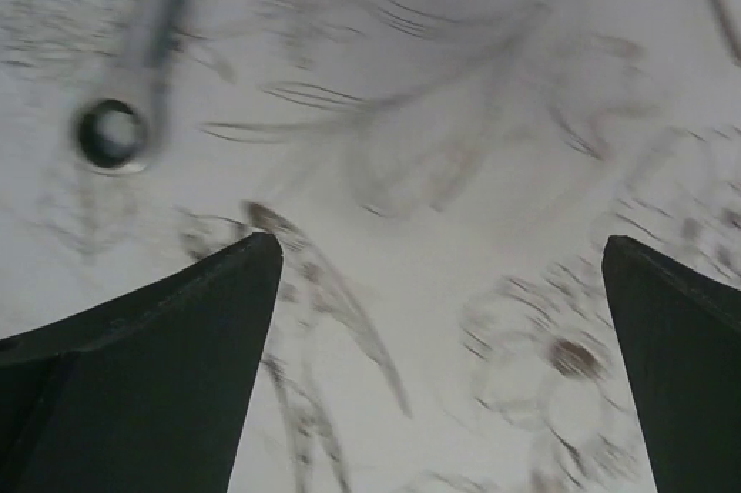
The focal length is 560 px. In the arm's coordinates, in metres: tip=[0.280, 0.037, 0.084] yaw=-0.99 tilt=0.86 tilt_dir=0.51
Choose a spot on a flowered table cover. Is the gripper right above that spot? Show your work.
Flowered table cover: pixel (453, 69)
Where the gripper would land: (414, 218)
Gap right in the picture ≈ 0.015 m
Gap up in the picture ≈ 0.062 m
Picture right, in the arm's axes = (cos(yaw), sin(yaw)) = (cos(-0.99), sin(-0.99)) = (0.549, -0.836)
Picture up, in the arm's axes = (-sin(yaw), cos(yaw)) = (0.836, 0.549)
Move = gap right × picture right + gap up × picture up = 0.015 × (0.549, -0.836) + 0.062 × (0.836, 0.549) = (0.060, 0.021) m
New position = tip + move = (0.280, 0.037) + (0.060, 0.021) = (0.340, 0.058) m
Length of the move = √(0.060² + 0.021²) = 0.064 m
Lined up (within 0.02 m)? 0.064 ≥ 0.02, so no
